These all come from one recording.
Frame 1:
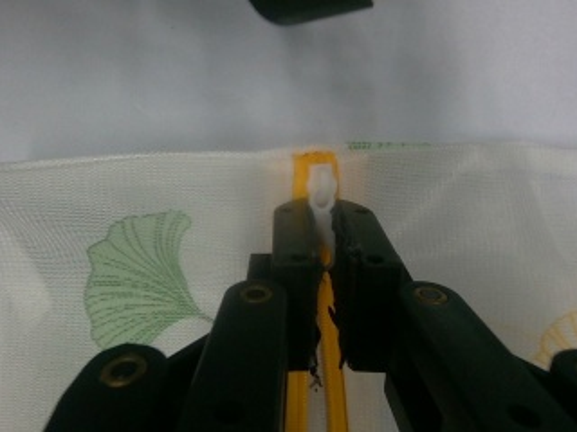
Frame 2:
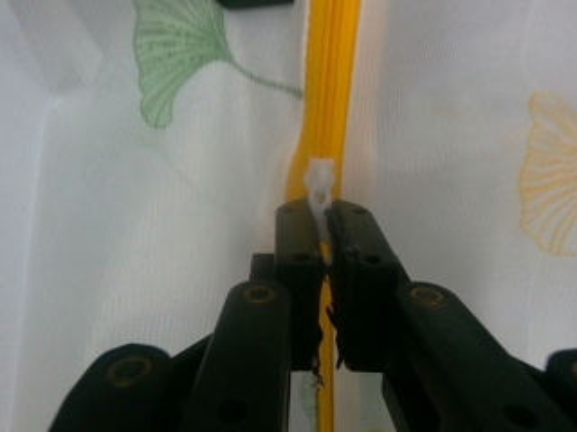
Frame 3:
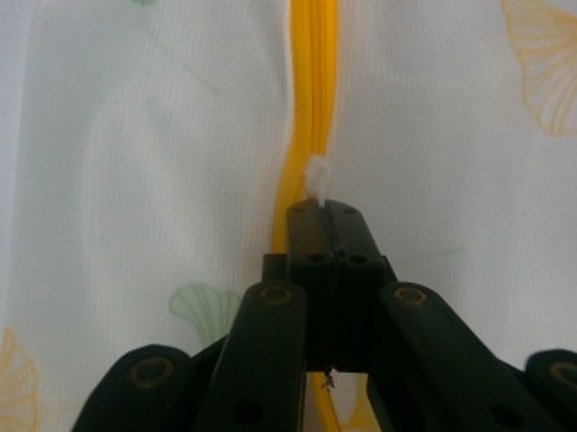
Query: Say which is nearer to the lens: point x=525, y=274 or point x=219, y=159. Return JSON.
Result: {"estimate": "point x=219, y=159"}
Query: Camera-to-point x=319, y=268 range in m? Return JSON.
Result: {"estimate_m": 0.079}
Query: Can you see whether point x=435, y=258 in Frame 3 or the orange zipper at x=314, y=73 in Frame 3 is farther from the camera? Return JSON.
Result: {"estimate": "point x=435, y=258 in Frame 3"}
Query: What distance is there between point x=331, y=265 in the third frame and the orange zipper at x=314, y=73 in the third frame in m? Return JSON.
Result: {"estimate_m": 0.071}
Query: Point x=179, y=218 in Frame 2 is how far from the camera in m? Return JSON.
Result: {"estimate_m": 0.117}
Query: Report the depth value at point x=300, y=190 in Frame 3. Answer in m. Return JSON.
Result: {"estimate_m": 0.126}
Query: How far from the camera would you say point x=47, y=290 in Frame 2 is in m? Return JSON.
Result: {"estimate_m": 0.113}
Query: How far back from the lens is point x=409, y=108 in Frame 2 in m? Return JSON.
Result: {"estimate_m": 0.139}
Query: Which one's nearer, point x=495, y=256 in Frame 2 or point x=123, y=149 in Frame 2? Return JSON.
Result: {"estimate": "point x=123, y=149 in Frame 2"}
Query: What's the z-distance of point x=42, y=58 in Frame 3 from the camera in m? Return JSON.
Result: {"estimate_m": 0.125}
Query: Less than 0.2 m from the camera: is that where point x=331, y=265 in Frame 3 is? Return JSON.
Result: {"estimate": true}
